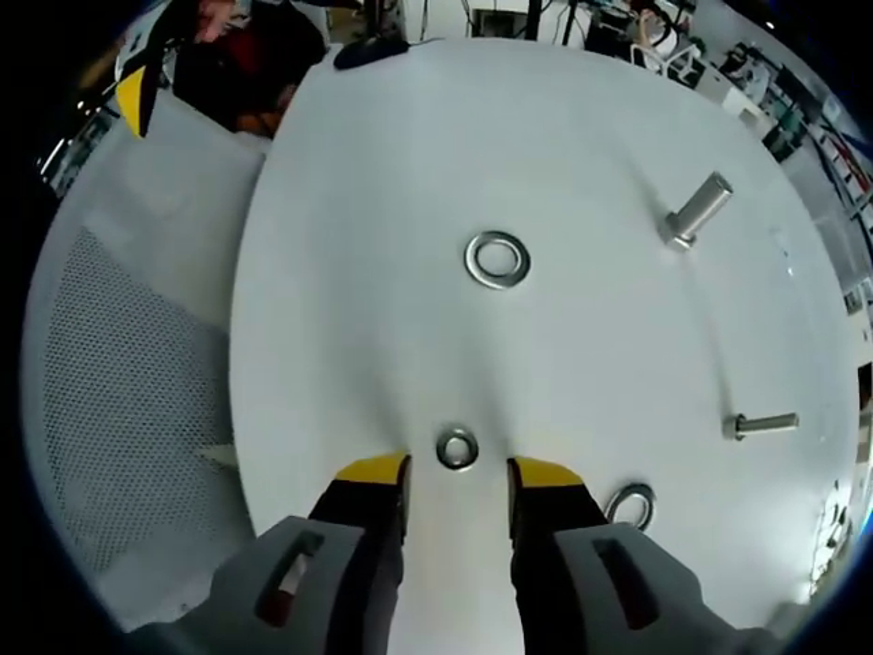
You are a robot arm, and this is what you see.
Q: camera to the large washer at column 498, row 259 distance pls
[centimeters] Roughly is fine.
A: 15 centimeters
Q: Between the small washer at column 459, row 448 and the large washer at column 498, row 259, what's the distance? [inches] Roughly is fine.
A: 4 inches
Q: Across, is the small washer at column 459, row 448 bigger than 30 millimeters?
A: no
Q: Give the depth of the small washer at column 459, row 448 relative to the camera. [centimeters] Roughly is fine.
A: 12 centimeters
